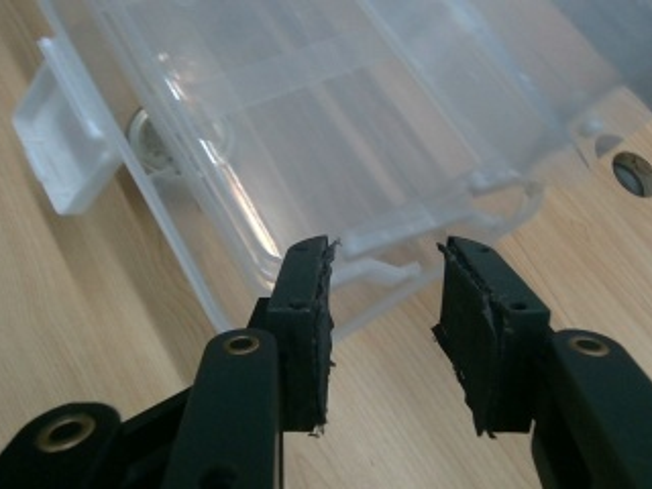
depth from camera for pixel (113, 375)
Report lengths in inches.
About 9.8 in.
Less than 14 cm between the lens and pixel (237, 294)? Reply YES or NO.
NO.
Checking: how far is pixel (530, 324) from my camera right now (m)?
That's 0.072 m.
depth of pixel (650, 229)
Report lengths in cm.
It's 36.7 cm away.
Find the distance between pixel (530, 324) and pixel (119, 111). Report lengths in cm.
That's roughly 32.1 cm.
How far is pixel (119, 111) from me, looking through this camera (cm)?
I'd say 31.7 cm.
